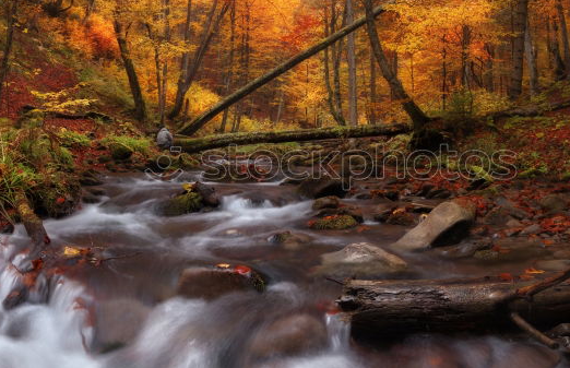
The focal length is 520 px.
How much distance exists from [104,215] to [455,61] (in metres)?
17.8

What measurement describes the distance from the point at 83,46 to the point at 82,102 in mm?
14168

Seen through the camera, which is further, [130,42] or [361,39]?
[361,39]

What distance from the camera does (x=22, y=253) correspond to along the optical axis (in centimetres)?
574

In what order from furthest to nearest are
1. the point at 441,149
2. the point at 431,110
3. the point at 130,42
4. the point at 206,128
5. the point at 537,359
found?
the point at 206,128
the point at 130,42
the point at 431,110
the point at 441,149
the point at 537,359

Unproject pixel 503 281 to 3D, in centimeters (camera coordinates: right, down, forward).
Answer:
(175, 77, 398)

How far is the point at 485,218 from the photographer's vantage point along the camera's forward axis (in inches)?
266

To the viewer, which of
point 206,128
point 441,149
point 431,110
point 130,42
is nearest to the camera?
point 441,149

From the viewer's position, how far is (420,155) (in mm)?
11092

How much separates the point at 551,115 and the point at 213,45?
22387mm

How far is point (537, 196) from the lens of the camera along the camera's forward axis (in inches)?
291

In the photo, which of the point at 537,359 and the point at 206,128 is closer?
the point at 537,359

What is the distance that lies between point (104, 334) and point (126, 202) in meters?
4.33

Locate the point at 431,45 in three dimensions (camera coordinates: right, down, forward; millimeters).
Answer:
(5635, -5300, 19085)

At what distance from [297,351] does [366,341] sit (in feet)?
1.85

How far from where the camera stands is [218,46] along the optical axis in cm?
2800

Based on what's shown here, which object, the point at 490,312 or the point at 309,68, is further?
the point at 309,68

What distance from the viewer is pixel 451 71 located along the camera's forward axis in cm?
2411

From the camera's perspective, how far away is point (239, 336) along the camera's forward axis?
14.6 feet

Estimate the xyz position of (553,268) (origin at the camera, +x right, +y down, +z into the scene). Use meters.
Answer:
(2.55, 0.80, 4.72)

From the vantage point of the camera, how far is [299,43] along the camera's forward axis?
956 inches

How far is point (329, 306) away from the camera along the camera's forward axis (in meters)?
4.63

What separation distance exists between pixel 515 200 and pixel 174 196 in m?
5.50
